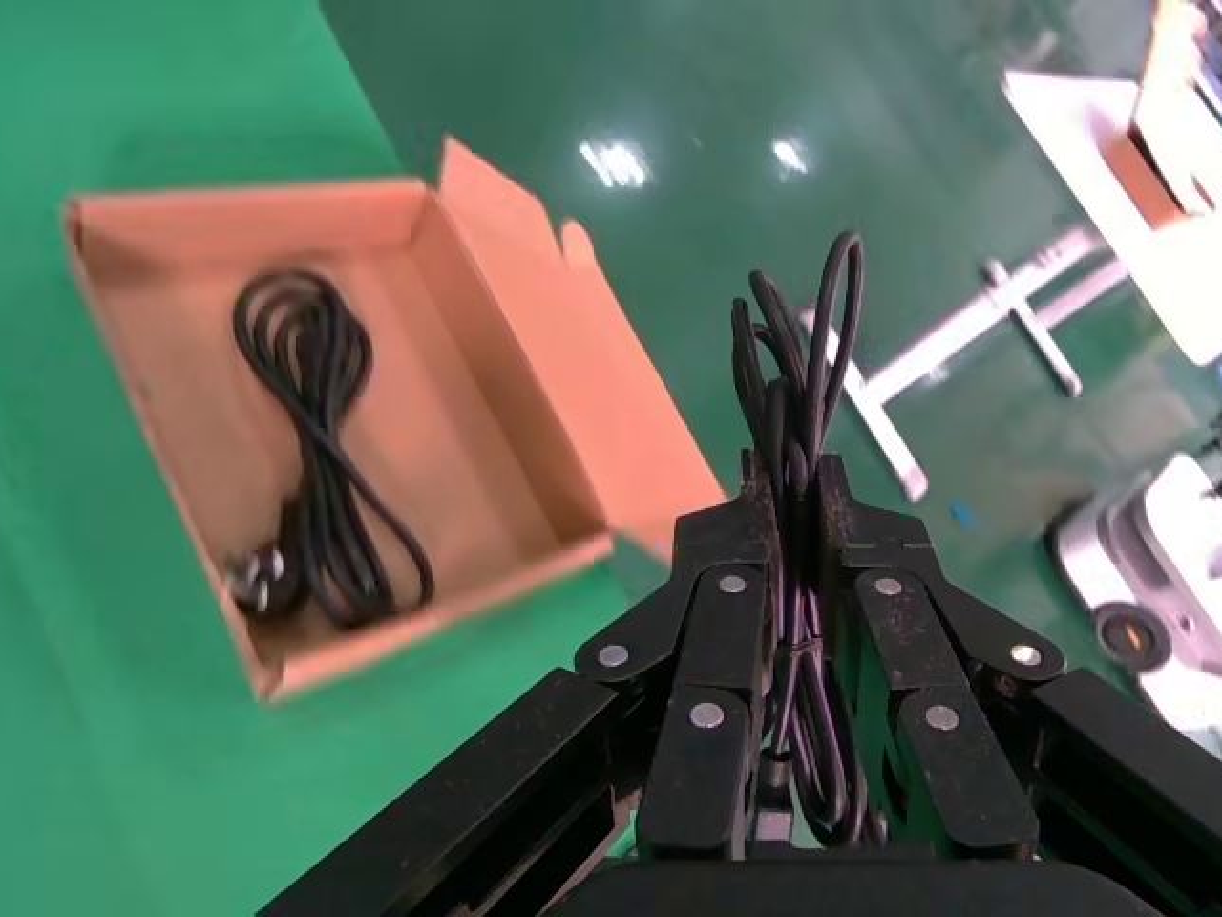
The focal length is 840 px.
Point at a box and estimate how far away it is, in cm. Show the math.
Position in the image: (520, 444)
Edges: (313, 186), (492, 604)
Size in the image = √((492 - 313)² + (604 - 186)²) = 455 px
True size ≈ 24.6 cm
Distance from the camera = focal length · true size / size in the image = 840 · 24.6 / 455 = 45.4 cm
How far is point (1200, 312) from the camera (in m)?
1.337
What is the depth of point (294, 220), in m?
0.456
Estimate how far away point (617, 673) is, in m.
0.097
